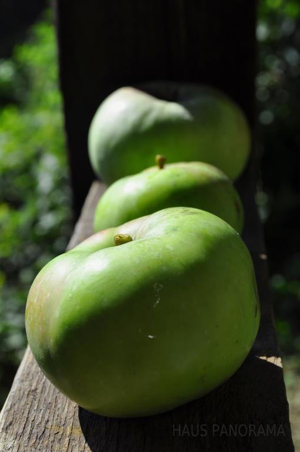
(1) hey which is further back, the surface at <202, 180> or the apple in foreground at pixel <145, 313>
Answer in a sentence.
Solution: The surface at <202, 180> lies farther out.
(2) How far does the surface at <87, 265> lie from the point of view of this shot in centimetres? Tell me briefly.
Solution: 35.7 centimetres or so.
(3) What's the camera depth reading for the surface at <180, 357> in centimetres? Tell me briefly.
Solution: Depth: 34.6 centimetres.
